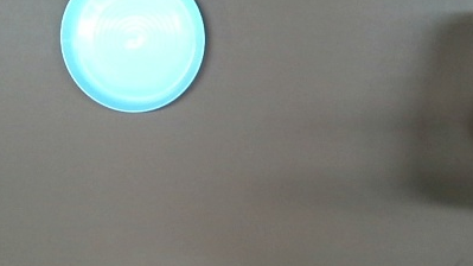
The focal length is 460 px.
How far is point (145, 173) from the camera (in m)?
0.629
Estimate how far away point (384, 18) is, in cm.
58.5
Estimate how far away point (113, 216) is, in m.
0.640
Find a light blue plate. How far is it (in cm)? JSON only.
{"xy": [133, 33], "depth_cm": 59.3}
